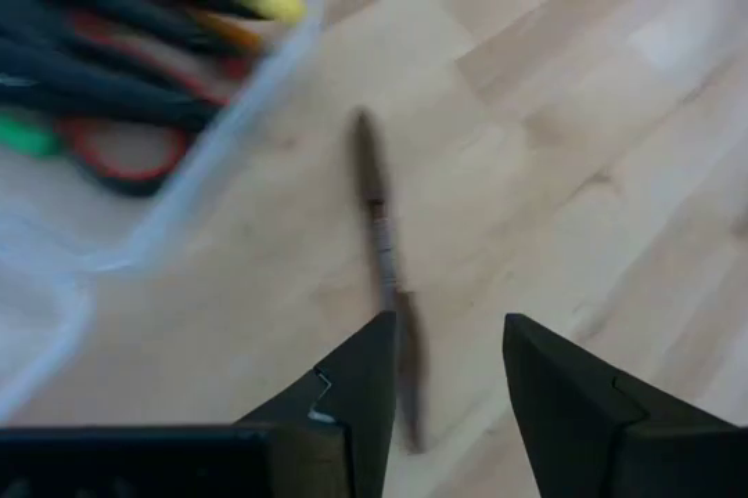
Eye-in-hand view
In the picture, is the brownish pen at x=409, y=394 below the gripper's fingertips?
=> yes
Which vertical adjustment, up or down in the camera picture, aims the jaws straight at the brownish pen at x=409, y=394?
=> down
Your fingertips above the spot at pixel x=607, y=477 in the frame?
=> yes
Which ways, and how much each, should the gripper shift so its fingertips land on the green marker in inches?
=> left 5.5, then up 1.6, then forward 2.2
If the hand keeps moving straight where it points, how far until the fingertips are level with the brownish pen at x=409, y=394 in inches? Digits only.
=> 1.9
